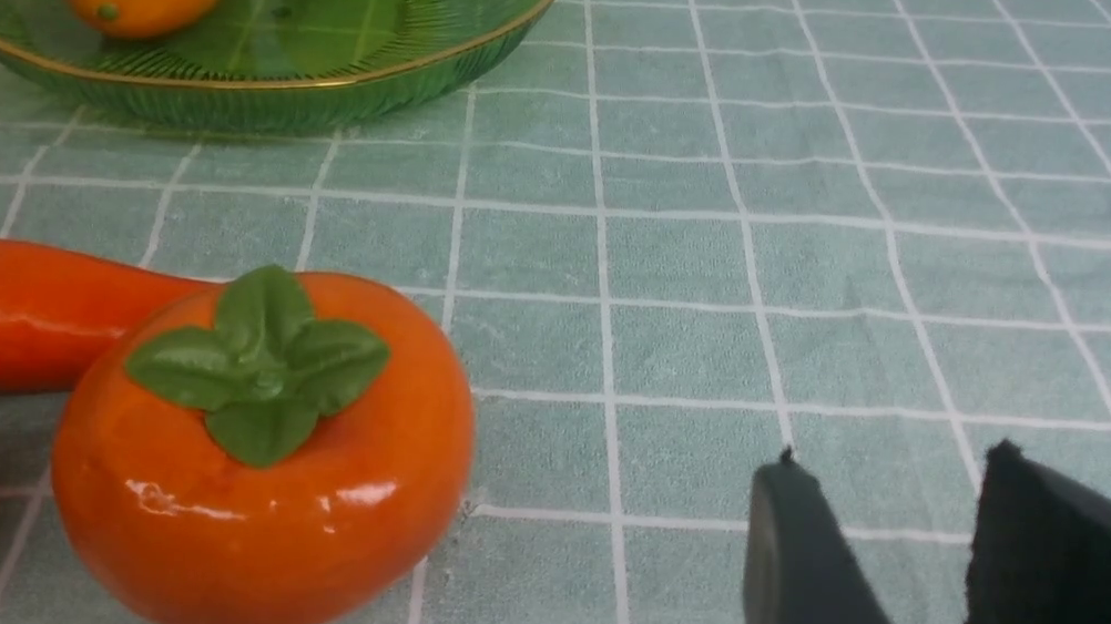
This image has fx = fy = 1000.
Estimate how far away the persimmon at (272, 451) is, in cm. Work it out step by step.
Physical span ≈ 8.8 cm
Edges: (75, 550), (458, 359)
Span in pixels = √((458 - 75)² + (550 - 359)²) = 428 px
Depth = focal length · physical span / span in pixels = 1000 · 8.8 / 428 = 20.6 cm
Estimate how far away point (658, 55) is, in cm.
42.3
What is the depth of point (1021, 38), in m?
0.446
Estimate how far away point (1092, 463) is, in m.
0.275
